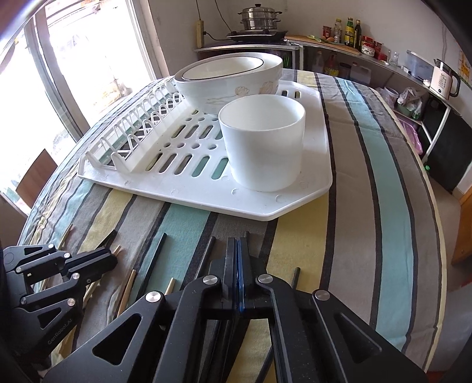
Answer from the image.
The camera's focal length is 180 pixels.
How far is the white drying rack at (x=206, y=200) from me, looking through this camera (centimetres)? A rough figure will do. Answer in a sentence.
From where the picture was taken, the white drying rack at (x=206, y=200) is about 15 cm away.
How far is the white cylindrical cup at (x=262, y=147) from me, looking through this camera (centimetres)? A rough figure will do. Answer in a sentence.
From where the picture was taken, the white cylindrical cup at (x=262, y=147) is about 12 cm away.
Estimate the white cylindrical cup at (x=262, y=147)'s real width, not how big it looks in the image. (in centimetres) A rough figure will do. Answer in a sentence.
Edge to edge, the white cylindrical cup at (x=262, y=147) spans 6 cm.
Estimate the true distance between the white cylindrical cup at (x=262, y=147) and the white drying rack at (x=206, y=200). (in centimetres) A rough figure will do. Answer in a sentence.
The 3D distance between the white cylindrical cup at (x=262, y=147) and the white drying rack at (x=206, y=200) comes to 7 cm.
